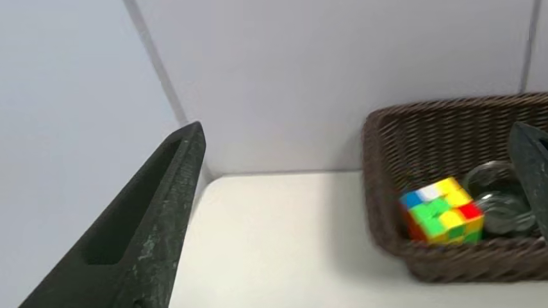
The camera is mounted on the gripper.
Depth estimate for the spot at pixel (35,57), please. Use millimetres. 342 millimetres
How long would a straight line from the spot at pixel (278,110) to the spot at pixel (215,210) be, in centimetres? 15 centimetres
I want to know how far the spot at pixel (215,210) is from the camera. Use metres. 0.54 metres
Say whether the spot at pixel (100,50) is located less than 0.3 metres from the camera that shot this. No
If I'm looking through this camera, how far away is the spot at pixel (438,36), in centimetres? 40 centimetres
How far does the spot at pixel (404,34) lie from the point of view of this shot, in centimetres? 40 centimetres
